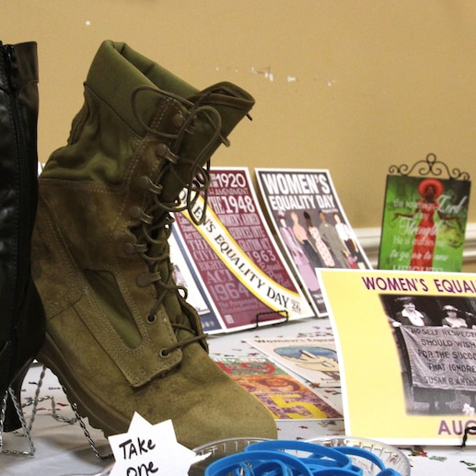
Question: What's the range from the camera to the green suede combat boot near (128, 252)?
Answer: Around 70cm.

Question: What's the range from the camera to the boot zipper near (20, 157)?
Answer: Around 65cm.

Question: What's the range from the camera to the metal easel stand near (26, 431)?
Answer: Around 72cm.

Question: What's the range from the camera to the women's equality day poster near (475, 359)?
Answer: Around 77cm.

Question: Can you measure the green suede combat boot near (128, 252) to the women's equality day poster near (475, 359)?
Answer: Around 29cm.

